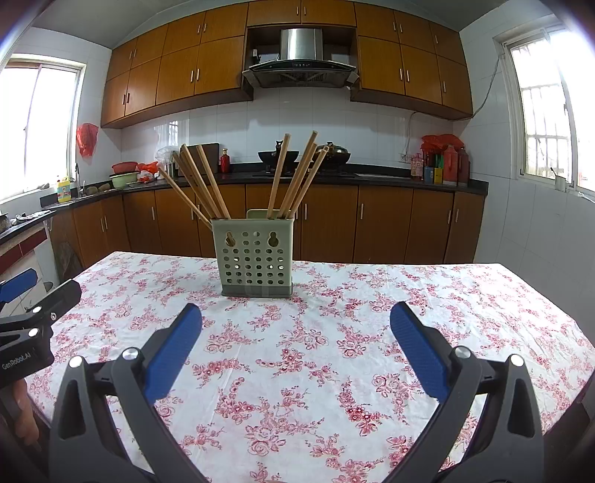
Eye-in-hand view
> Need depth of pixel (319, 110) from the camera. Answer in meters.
1.80m.
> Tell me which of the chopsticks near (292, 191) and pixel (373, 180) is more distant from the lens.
Pixel (373, 180).
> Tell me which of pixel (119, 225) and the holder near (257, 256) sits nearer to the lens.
The holder near (257, 256).
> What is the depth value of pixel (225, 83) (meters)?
1.40m.
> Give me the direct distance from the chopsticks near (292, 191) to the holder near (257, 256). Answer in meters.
0.12m.
